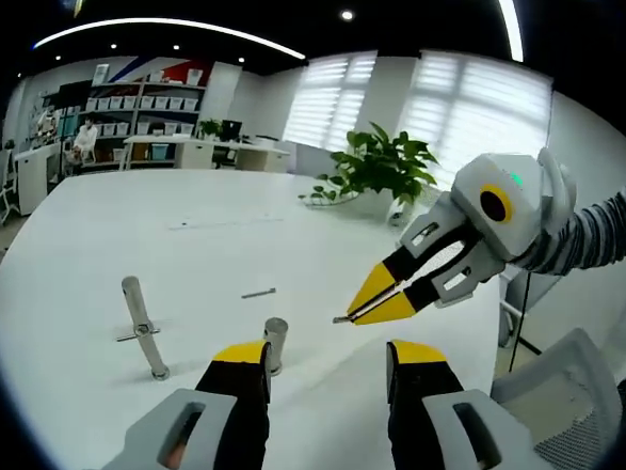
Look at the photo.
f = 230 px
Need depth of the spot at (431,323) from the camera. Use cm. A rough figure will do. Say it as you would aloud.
thirty-two centimetres
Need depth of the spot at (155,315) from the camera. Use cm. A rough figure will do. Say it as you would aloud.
twenty centimetres
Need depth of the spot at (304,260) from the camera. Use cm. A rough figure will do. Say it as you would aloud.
forty-one centimetres
